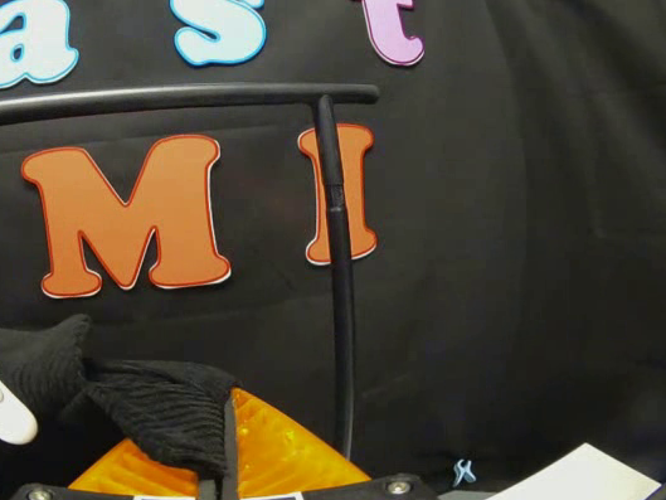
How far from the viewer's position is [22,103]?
0.582ft

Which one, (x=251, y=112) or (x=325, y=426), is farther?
(x=325, y=426)

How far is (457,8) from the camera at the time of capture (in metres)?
0.967

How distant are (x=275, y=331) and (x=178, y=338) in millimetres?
201

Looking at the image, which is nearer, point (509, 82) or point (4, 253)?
point (4, 253)

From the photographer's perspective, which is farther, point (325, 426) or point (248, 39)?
point (325, 426)

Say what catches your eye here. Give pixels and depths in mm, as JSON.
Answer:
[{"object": "rail", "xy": [54, 108], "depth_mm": 193}]

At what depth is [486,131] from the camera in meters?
1.018

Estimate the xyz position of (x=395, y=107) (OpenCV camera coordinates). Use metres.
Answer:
(0.163, -0.362, 0.880)

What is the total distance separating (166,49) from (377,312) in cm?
79.1

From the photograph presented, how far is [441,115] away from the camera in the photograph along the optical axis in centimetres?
94.2

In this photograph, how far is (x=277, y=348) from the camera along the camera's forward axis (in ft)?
2.740

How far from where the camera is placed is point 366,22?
0.827 metres

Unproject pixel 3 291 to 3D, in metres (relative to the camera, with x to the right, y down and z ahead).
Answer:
(-0.613, 0.117, 0.575)

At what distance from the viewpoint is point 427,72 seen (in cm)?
91.6

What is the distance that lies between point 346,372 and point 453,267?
2.313 ft

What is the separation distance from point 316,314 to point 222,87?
664 mm

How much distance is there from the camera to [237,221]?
29.60 inches
